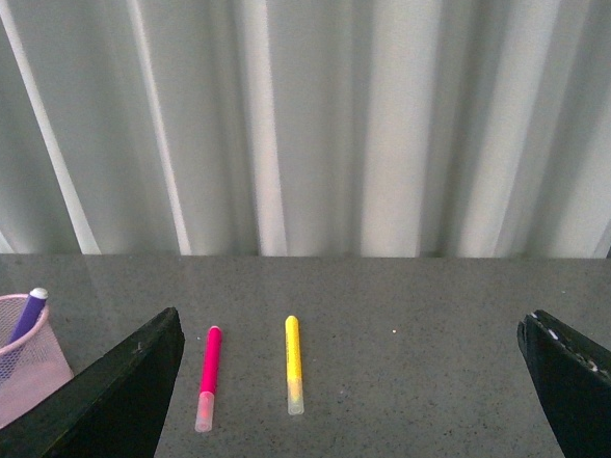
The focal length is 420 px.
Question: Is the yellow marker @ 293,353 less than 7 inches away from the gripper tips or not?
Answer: No

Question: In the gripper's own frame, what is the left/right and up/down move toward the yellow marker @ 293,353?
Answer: 1.1 inches to the left / 11.1 inches down

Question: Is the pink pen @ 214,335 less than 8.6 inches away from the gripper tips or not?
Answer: No

